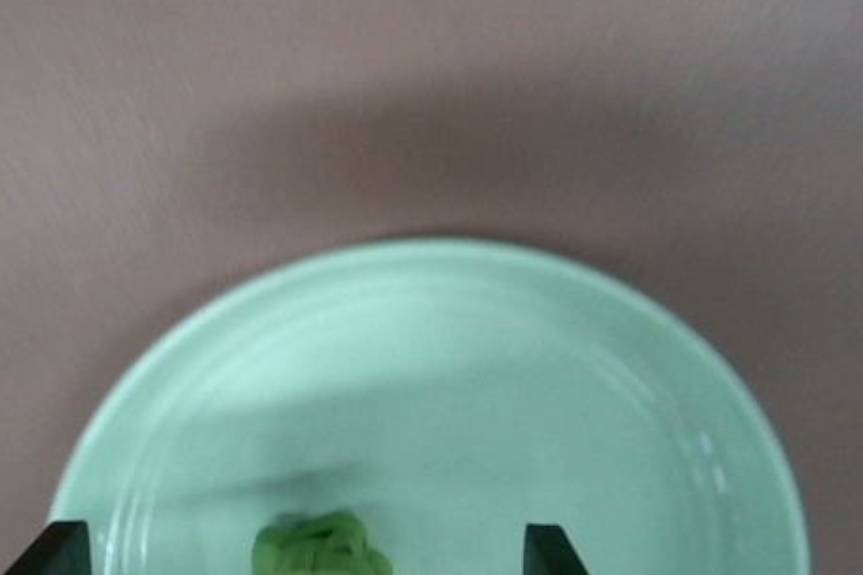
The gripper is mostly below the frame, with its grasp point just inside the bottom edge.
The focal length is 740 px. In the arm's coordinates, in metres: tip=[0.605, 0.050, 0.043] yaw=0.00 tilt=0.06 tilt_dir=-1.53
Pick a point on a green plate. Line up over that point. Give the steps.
Green plate: at (450, 391)
Going straight down, the gripper lands at: (316, 484)
Gap right in the picture ≈ 0.038 m
Gap up in the picture ≈ 0.026 m
Picture right, in the arm's axes = (cos(yaw), sin(yaw)) = (cos(0.00), sin(0.00)) = (1.000, 0.000)
Picture up, in the arm's axes = (-sin(yaw), cos(yaw)) = (0.000, 1.000)
Move = gap right × picture right + gap up × picture up = 0.038 × (1.000, 0.000) + 0.026 × (0.000, 1.000) = (0.038, 0.026) m
New position = tip + move = (0.605, 0.050) + (0.038, 0.026) = (0.643, 0.076) m
Length of the move = √(0.038² + 0.026²) = 0.046 m
Lined up to begin with (within 0.02 m)? 0.046 ≥ 0.02, so no
